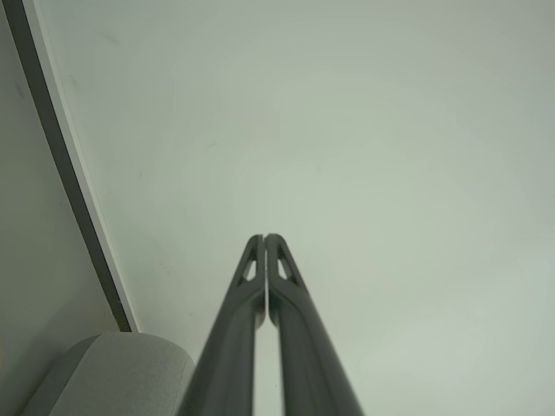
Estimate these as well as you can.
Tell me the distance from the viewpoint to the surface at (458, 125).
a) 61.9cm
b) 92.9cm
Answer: a) 61.9cm
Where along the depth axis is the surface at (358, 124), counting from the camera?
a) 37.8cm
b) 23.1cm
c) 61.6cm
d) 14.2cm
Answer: c) 61.6cm
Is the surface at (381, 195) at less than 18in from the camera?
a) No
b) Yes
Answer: a) No
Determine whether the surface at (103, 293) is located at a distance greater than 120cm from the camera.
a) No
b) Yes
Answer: a) No
